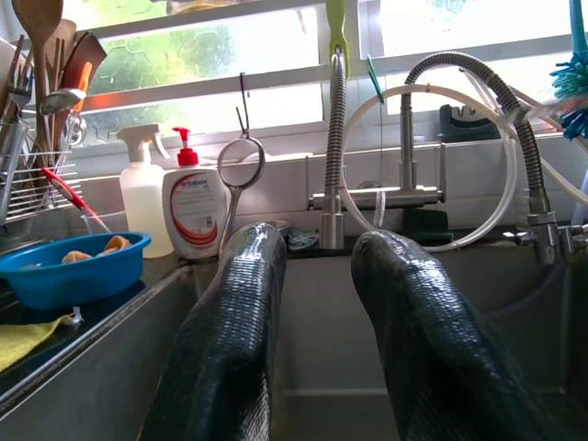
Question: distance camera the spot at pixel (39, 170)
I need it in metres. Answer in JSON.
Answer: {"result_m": 0.509}

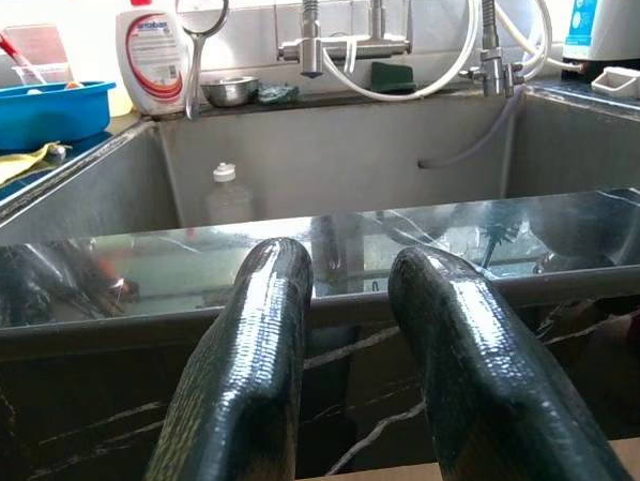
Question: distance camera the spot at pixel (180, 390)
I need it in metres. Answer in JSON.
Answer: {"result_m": 0.061}

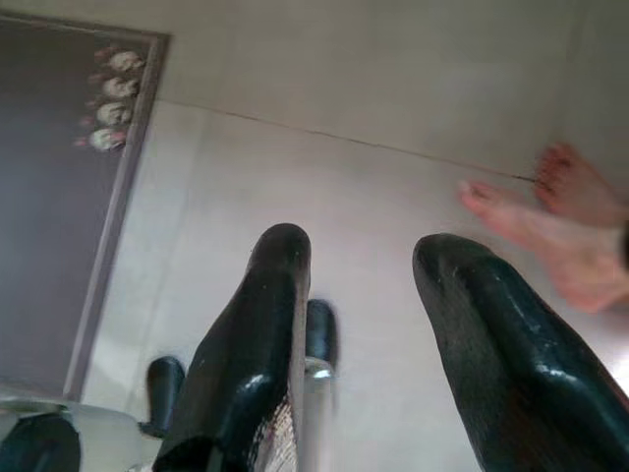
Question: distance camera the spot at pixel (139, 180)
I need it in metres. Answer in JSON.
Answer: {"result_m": 0.695}

